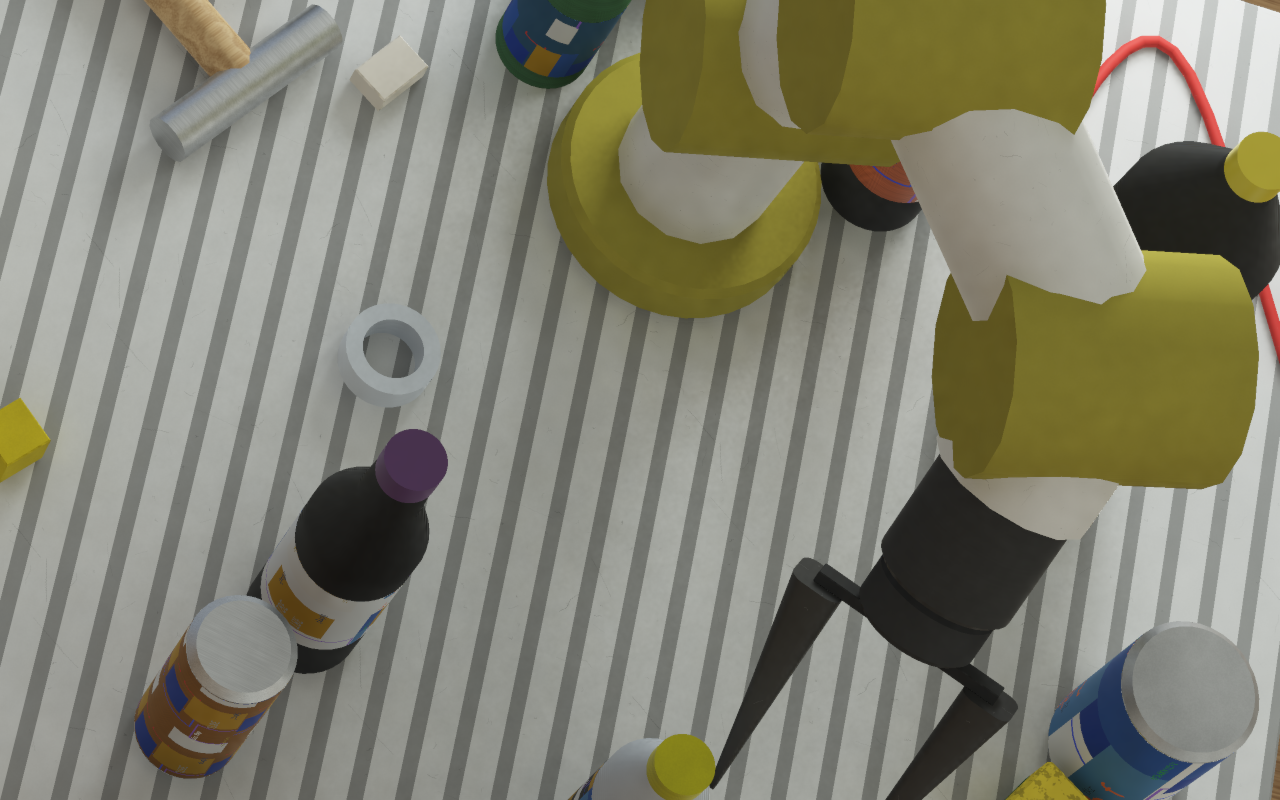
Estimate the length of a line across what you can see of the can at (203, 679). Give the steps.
Physical size ≈ 5.1 cm
Edges: (169, 657), (261, 717)
Size in the image = √((261 − 169)² + (717 − 657)²) = 110 px
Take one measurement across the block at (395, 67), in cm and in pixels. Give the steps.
Physical size ≈ 3.6 cm
Edges: (363, 93), (415, 52)
Size in the image = √((415 − 363)² + (93 − 52)²) = 66 px
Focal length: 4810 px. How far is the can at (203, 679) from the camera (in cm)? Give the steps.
Distance = focal length × physical size / size in the image = 4810 × 5.1 / 110 = 223.0 cm
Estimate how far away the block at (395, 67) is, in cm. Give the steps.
Distance = focal length × physical size / size in the image = 4810 × 3.6 / 66 = 262.4 cm
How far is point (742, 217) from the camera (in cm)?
247.2
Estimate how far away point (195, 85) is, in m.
2.481
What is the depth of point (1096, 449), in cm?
217.2
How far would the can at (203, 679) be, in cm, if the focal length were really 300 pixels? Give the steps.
Distance = focal length × physical size / size in the image = 300 × 5.1 / 110 = 13.9 cm
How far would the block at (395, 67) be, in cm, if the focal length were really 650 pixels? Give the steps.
Distance = focal length × physical size / size in the image = 650 × 3.6 / 66 = 35.5 cm
